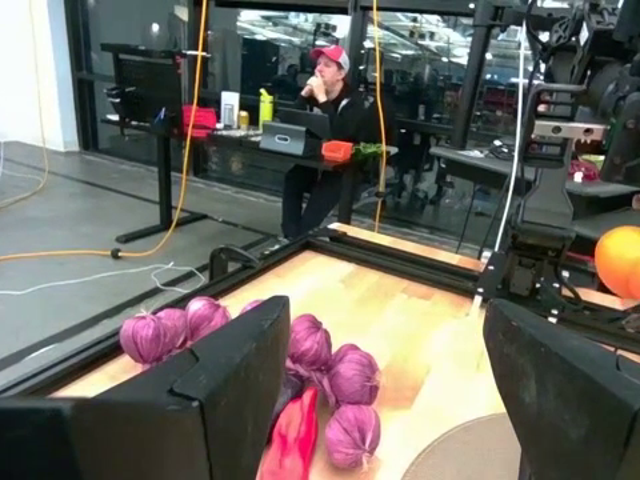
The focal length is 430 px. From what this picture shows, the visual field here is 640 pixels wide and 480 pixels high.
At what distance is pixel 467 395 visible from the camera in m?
0.483

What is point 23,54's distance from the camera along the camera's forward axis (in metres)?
4.117

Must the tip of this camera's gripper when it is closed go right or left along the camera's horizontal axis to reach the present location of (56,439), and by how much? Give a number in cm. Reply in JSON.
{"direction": "left", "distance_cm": 3.9}

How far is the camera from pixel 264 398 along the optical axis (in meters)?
0.085

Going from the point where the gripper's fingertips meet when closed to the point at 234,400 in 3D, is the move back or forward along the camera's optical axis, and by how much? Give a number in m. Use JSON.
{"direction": "back", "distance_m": 0.039}

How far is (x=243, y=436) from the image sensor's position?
7.4cm

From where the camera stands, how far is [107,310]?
2155mm

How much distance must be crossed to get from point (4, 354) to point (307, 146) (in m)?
1.574

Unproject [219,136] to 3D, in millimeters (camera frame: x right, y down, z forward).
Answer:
(-528, -547, 2327)

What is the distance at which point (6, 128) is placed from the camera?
4222mm

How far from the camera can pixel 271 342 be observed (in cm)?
8.7

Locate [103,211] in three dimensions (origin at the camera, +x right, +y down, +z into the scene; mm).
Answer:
(-1619, -215, 3346)

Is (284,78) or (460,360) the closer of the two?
(460,360)

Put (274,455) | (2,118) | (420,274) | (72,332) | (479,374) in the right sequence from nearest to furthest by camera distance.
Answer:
1. (274,455)
2. (479,374)
3. (420,274)
4. (72,332)
5. (2,118)

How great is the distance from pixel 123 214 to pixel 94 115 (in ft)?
5.897

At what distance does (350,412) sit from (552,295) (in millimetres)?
399

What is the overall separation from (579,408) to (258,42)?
399.4cm

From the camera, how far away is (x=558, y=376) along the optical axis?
71mm

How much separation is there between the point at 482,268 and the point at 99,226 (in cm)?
292.4

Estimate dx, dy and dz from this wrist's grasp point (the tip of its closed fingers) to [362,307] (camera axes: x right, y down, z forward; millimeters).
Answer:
(48, 85, 557)

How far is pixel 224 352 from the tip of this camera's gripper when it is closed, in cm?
4.9

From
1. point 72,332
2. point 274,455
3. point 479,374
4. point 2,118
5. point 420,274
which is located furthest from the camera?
point 2,118

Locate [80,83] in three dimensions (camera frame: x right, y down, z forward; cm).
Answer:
(-237.2, -156.0, 443.9)

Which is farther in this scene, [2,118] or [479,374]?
[2,118]

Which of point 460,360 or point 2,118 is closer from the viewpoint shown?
point 460,360

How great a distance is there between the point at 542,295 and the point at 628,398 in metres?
0.637

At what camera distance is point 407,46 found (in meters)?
3.089
